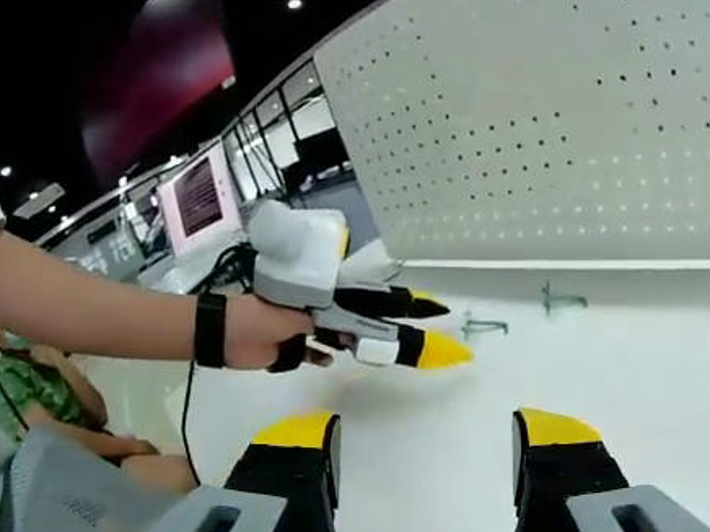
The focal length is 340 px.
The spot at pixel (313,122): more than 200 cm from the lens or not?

yes

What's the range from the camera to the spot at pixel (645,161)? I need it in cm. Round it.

23

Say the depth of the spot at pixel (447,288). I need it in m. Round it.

0.43

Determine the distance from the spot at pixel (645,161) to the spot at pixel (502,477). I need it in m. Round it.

0.30

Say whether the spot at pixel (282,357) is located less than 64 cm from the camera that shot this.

yes

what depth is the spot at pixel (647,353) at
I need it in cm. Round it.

19

